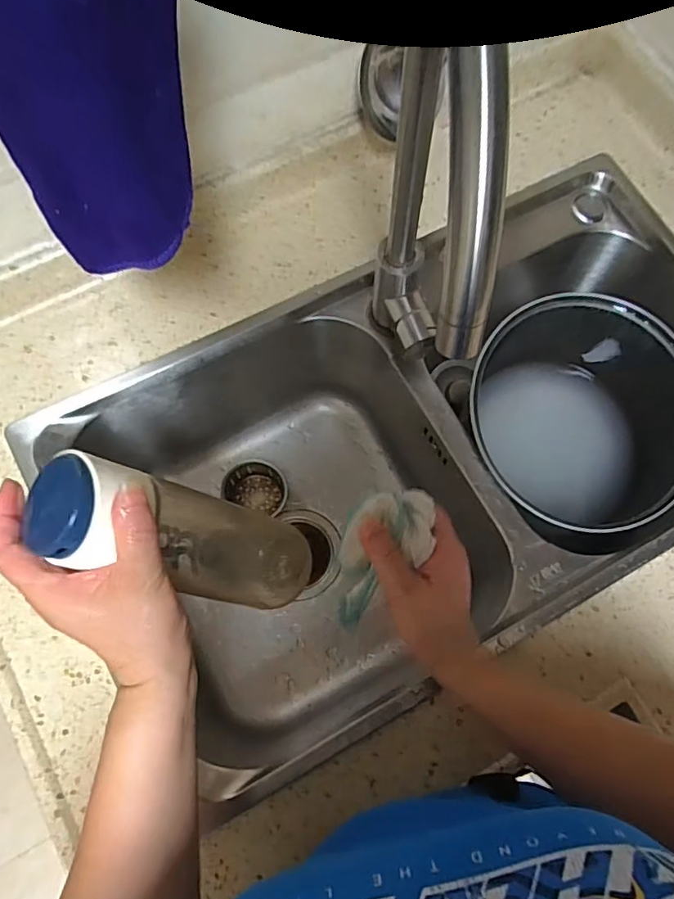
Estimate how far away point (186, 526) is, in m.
0.333
